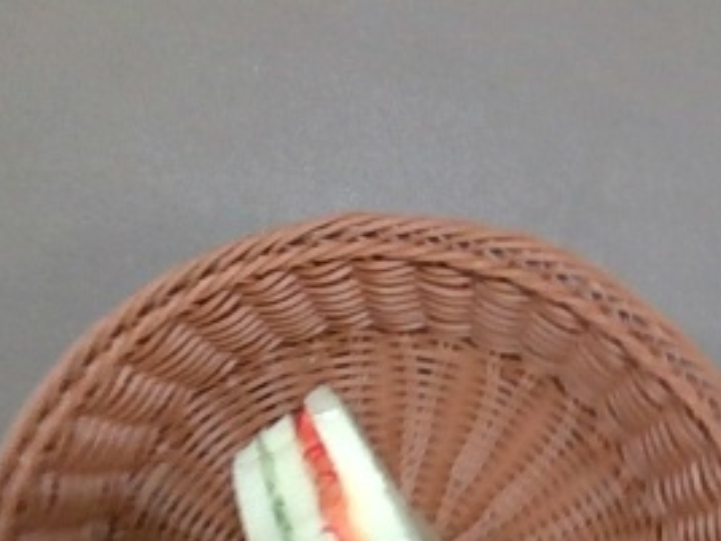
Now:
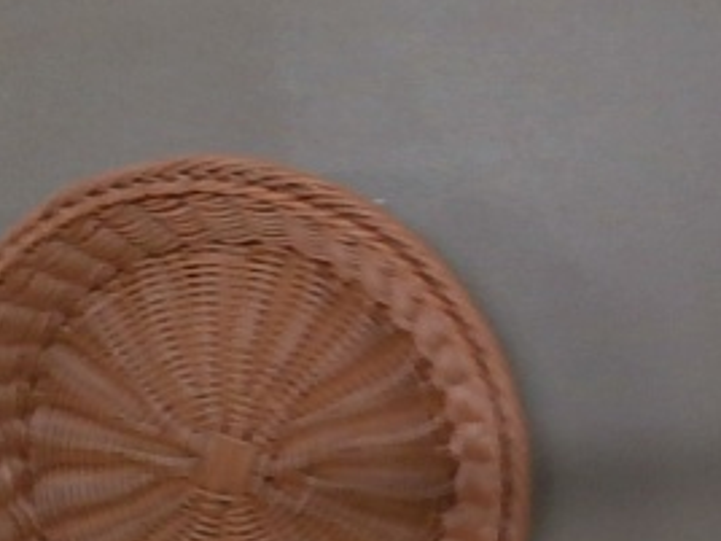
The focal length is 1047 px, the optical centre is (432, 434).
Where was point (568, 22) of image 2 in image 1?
out of view
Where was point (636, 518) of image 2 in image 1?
out of view
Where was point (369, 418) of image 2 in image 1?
out of view
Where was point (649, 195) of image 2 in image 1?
out of view
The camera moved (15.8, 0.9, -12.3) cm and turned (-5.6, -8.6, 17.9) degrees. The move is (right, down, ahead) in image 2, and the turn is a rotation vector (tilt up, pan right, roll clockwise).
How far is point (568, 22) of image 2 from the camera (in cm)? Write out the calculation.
Match in image 1: out of view, so can't triangulate
Depth ≈ 49.1 cm
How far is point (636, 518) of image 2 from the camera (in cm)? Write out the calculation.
Match in image 1: out of view, so can't triangulate
Depth ≈ 52.5 cm
